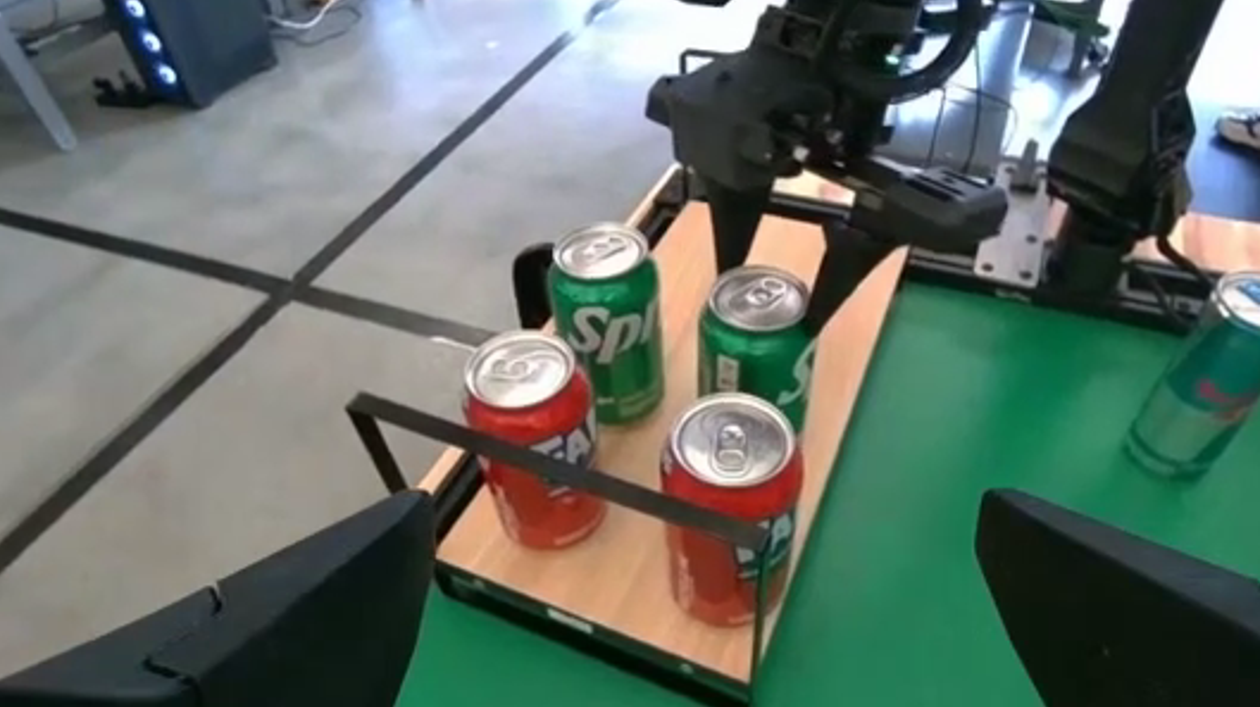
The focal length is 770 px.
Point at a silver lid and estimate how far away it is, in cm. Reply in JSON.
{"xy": [732, 434], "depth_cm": 35.2}
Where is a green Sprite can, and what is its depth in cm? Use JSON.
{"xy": [606, 284], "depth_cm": 43.8}
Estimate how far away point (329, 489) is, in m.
1.680
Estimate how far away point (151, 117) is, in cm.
324.8
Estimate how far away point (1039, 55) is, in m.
3.053
